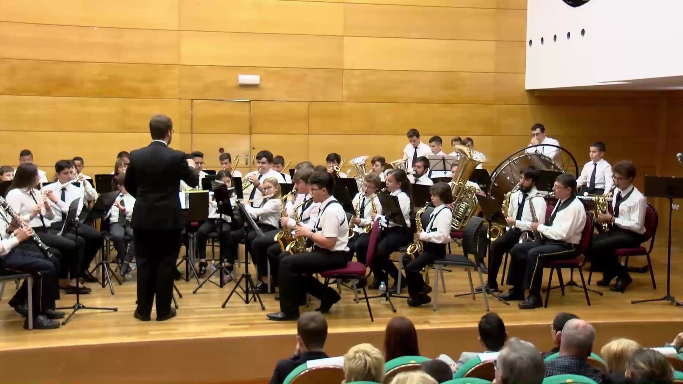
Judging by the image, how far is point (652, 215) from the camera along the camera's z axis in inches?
261

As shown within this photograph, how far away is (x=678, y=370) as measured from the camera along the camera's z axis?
3.34m

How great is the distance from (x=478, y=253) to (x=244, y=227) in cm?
254

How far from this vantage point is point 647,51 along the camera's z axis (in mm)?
7777

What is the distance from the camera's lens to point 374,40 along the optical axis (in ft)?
34.0

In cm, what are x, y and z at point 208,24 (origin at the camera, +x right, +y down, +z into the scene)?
(-194, -246, 980)

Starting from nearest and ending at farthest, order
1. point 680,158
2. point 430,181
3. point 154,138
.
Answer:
point 154,138, point 680,158, point 430,181

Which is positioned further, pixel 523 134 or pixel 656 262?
pixel 523 134

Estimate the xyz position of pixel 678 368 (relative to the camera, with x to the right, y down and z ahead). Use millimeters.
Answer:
(1686, 882, 3350)

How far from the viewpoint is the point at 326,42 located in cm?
1025

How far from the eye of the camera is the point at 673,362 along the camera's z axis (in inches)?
131

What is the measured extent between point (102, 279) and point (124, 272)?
12.4 inches

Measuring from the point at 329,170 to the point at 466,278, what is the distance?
6.79 ft

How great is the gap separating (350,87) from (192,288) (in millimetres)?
4821

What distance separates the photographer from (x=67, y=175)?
659 centimetres

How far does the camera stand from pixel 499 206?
6.24m

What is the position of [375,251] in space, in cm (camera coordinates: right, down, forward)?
(32, 56, 631)

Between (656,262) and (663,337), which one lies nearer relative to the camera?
(663,337)

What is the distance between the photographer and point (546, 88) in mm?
10570

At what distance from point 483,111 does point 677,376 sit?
825 centimetres

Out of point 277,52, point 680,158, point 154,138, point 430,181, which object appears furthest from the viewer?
point 277,52

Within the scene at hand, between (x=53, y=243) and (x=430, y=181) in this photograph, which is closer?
(x=53, y=243)

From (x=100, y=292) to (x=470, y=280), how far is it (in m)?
3.53
